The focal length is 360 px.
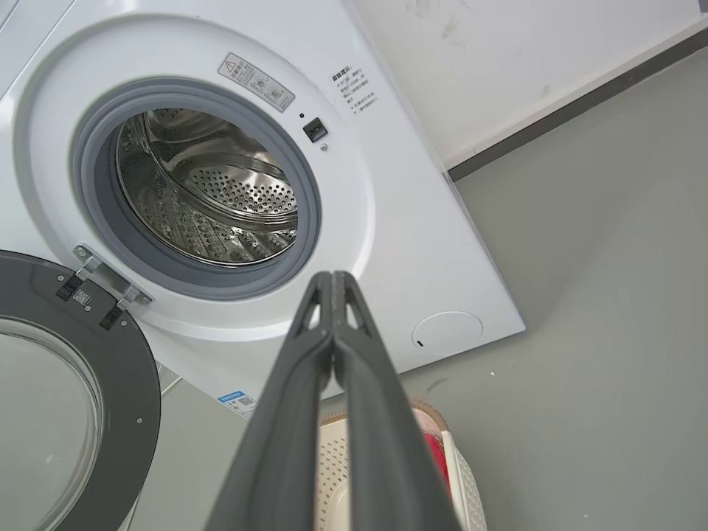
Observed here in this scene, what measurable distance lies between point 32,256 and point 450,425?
71.0 cm

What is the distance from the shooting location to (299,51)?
0.354 meters

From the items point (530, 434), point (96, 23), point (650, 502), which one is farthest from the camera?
point (530, 434)

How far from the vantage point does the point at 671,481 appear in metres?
0.422

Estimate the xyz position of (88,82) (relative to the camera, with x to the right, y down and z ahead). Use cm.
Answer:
(-29.8, -20.7, 37.9)

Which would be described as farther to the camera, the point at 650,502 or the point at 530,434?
the point at 530,434

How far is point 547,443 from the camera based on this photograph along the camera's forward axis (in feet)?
1.701

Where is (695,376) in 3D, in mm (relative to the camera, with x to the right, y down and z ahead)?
(432, 141, 478)

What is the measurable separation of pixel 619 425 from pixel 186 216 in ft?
2.727

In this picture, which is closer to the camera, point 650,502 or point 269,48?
point 269,48

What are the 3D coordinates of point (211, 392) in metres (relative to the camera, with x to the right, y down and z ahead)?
(-0.295, 0.262, 0.730)

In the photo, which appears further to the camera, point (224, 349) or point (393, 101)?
point (224, 349)

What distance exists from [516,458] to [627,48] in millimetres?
945

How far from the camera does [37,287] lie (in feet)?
1.521

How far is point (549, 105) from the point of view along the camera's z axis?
0.945 m

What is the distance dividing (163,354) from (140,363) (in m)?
0.111

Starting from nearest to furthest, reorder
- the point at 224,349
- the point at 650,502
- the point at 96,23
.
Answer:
the point at 96,23 → the point at 650,502 → the point at 224,349

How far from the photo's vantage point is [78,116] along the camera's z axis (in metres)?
0.405

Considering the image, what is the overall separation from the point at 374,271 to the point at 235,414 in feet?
2.108

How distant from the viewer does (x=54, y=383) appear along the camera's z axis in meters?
0.455

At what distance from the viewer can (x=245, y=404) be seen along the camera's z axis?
76.3cm

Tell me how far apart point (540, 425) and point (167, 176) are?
87.6 cm

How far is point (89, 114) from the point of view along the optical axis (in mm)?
405
